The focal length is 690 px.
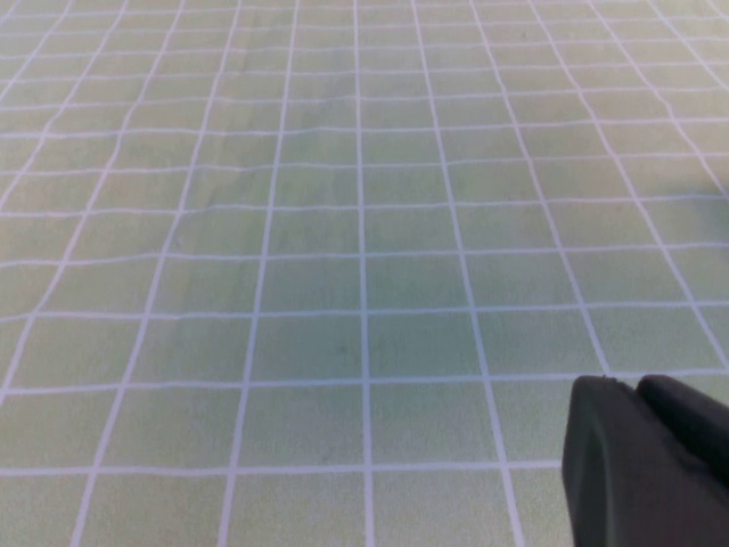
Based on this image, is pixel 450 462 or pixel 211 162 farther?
pixel 211 162

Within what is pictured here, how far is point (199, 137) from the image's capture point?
460 millimetres

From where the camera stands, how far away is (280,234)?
1.266 ft

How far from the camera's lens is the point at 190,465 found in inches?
11.05

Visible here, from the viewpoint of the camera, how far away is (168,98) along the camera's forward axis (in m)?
0.497

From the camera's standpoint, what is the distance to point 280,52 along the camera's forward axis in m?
0.551

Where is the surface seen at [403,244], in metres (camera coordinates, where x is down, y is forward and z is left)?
(-0.021, 0.378, -0.024)

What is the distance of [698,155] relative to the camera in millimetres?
436

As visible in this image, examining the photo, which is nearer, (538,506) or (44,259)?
(538,506)

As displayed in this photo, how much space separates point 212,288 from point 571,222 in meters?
0.201

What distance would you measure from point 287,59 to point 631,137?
264 millimetres

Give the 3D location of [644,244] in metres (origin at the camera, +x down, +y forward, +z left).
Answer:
(-0.021, 0.373, -0.153)

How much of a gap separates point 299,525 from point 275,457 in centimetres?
3.1

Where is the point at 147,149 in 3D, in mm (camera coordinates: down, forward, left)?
(-86, 448, 138)

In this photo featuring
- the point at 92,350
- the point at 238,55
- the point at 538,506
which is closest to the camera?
the point at 538,506

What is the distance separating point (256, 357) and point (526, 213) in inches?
7.03

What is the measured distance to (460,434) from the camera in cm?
28.9

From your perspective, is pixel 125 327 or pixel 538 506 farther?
pixel 125 327

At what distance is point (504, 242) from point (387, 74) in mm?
209

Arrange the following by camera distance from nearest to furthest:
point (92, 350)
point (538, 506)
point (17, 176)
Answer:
point (538, 506) → point (92, 350) → point (17, 176)

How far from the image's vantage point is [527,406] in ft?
0.977

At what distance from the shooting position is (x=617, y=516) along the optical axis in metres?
0.069

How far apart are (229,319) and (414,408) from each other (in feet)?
0.338
